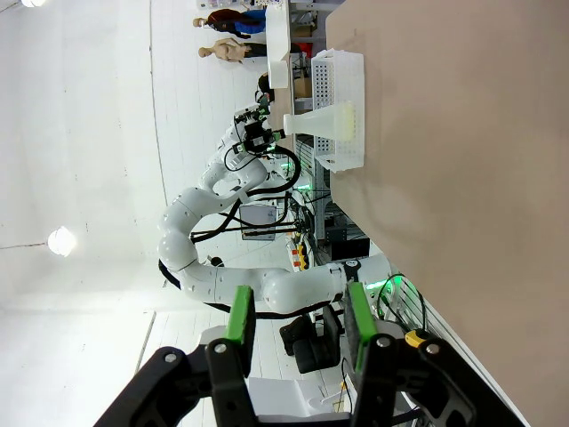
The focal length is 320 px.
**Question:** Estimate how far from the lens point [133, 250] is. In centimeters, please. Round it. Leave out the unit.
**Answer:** 425

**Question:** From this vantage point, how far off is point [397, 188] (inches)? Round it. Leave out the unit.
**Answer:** 24

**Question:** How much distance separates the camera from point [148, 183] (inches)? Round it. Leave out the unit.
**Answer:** 158

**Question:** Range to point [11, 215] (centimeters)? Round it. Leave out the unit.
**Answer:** 343

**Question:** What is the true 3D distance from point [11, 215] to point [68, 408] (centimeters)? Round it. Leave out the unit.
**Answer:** 301

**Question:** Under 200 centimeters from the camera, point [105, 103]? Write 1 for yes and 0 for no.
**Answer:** 0

